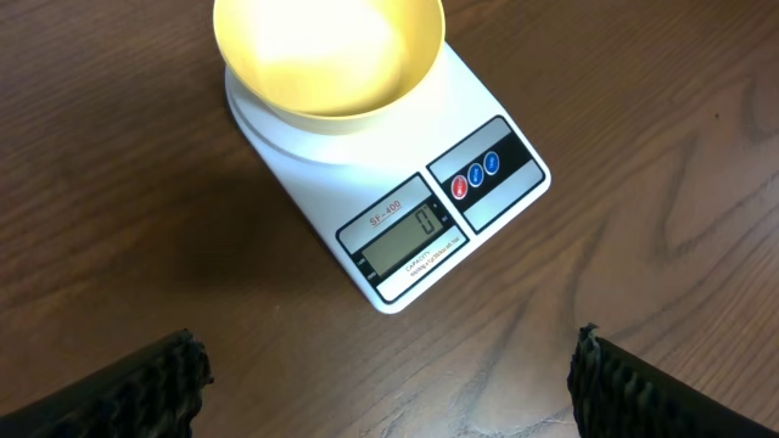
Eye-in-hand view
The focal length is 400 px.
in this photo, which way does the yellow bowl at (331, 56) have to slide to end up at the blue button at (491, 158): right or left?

Right

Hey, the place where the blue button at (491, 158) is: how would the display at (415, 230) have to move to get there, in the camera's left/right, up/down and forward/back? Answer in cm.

Right by 5.1 centimeters, up by 4.7 centimeters, forward by 1.8 centimeters

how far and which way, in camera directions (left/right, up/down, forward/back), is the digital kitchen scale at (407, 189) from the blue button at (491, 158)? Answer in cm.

Left by 5.7 centimeters, down by 2.2 centimeters, back by 1.5 centimeters

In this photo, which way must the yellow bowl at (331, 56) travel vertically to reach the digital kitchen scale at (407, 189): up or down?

Down

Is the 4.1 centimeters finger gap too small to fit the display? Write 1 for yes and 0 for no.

0

